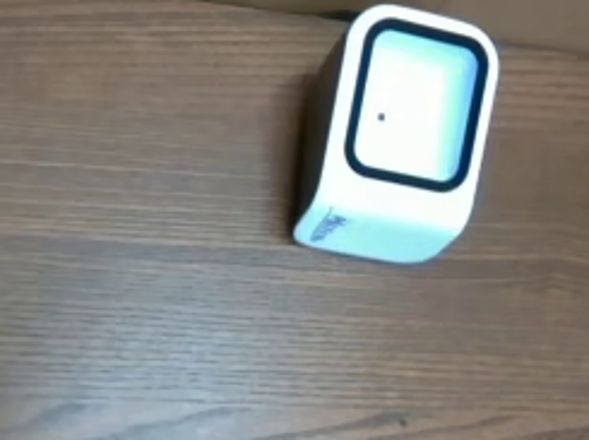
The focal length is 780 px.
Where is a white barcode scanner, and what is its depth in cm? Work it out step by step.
Location: (409, 73)
Opposite edges: (372, 259), (418, 13)
Span in the image = sqrt((418 - 372)**2 + (259 - 13)**2) = 250 px
Real span ~ 13.8 cm
Depth = focal length * real span / span in the image = 780 * 13.8 / 250 = 43.1 cm
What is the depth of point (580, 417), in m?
0.48
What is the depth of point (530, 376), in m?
0.48
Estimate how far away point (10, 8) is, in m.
0.47
